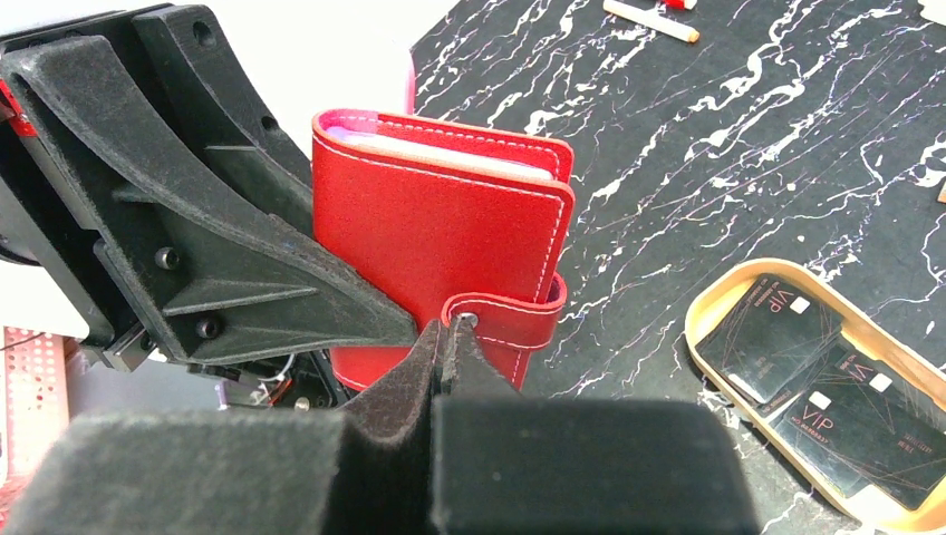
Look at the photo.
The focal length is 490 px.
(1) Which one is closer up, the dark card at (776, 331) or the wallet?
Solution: the wallet
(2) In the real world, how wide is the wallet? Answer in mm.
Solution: 72mm
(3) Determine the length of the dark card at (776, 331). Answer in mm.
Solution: 87mm
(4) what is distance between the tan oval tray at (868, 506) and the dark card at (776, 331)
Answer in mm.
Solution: 123mm
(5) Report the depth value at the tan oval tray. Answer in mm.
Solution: 315mm
